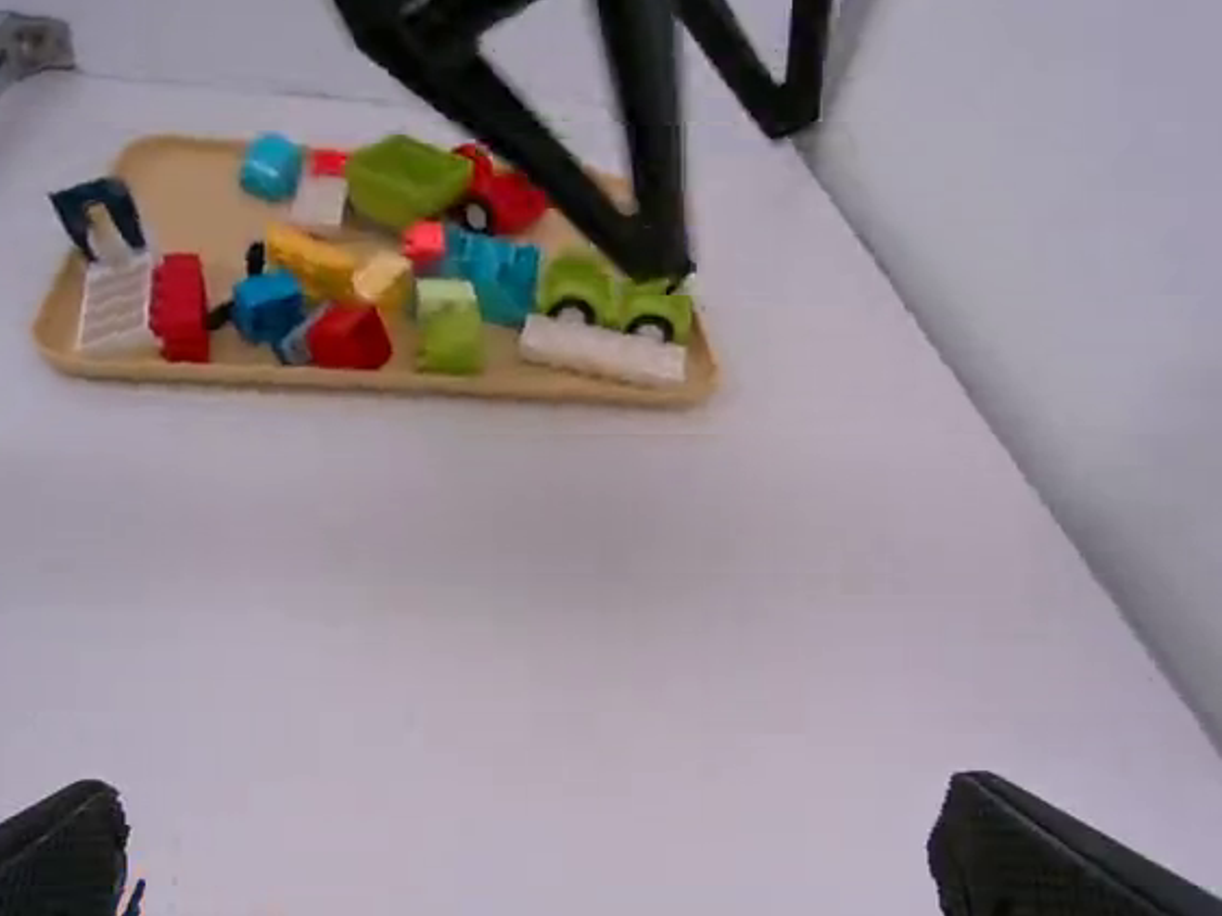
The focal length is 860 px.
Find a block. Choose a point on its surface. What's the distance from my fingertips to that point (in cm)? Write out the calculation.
Where the fingertips would meet: at (536, 825), depth ≈ 9.5 cm
Block: at (587, 350), depth ≈ 48.9 cm
Ahead = object depth − fingertip depth = 48.9 − 9.5 = 39.4 cm
Right of the fingertips ≈ 3.2 cm
Down from the fingertips ≈ -12.8 cm
Distance = √(ahead² + right² + down²) = √(39.4² + 3.2² + (-12.8)²) = 41.6 cm
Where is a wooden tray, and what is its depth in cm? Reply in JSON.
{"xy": [183, 179], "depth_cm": 58.7}
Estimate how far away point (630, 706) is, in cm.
35.1
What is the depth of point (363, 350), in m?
0.455
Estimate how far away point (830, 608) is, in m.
0.404
